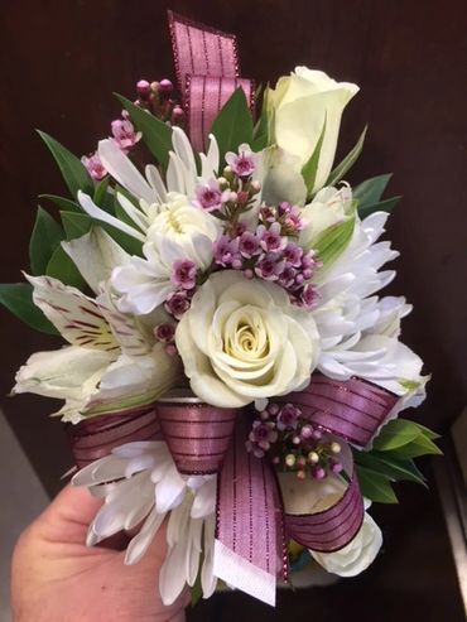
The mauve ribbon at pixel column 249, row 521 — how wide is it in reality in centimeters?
My estimate is 2.2 centimetres.
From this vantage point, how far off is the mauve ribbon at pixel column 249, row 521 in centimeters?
32.2 centimetres from the camera.
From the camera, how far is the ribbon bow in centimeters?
Somewhere near 33.1 centimetres.
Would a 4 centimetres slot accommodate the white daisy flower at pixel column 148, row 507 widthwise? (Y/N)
N.
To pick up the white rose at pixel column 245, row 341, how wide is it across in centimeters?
I'd say 4.4 centimetres.
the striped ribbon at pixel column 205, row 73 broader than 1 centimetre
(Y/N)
Y.
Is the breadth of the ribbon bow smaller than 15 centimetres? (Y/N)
Y.
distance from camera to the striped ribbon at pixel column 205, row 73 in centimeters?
Close to 34.1 centimetres.
